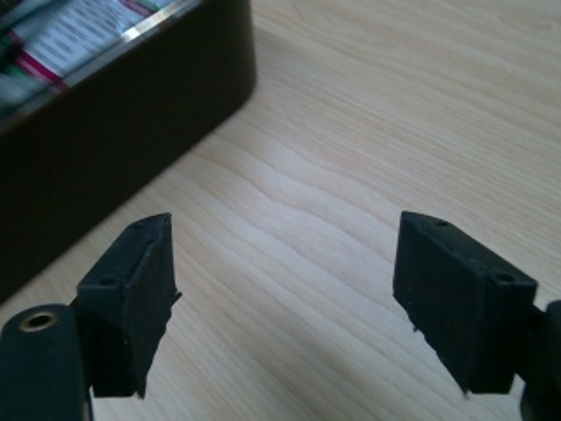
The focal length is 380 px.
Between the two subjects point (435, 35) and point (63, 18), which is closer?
point (63, 18)

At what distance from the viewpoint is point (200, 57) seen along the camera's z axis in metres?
0.157

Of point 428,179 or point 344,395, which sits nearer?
point 344,395

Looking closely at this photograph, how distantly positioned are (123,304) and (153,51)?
0.106m

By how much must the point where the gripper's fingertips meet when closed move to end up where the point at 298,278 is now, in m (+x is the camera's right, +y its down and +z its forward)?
(0.007, 0.020, 0.037)

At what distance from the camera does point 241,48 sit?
176 millimetres

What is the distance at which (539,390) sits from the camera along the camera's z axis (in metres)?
0.067

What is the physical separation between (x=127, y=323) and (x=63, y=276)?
107 mm

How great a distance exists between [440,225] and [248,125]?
0.127 meters

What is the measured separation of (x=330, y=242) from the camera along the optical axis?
15.7 cm

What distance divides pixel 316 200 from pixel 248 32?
0.284 ft

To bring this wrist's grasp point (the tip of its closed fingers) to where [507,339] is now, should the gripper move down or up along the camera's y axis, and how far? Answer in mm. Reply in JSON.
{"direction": "down", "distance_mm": 17}

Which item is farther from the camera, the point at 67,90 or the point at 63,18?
the point at 63,18

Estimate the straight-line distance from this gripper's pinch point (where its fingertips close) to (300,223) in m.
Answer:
0.051

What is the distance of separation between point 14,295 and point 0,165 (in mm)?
63

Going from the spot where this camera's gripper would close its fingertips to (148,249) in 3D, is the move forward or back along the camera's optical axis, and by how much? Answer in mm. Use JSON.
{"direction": "back", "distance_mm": 35}

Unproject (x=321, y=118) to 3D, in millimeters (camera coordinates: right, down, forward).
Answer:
(21, -47, 196)

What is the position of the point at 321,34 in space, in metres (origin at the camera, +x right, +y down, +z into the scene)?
(0.025, -0.108, 0.236)

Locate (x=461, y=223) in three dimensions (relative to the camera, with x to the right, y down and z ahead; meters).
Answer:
(0.074, 0.005, 0.161)

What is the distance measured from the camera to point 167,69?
0.146 meters

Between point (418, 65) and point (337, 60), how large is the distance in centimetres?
4.4

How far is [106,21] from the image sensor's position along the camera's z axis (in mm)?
156

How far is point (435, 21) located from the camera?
0.782 ft

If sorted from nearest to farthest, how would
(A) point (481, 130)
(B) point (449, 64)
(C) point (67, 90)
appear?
(C) point (67, 90) < (A) point (481, 130) < (B) point (449, 64)

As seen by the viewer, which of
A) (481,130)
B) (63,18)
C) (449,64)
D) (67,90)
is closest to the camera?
(67,90)

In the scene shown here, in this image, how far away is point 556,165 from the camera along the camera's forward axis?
17.6 cm

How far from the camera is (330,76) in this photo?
214 mm
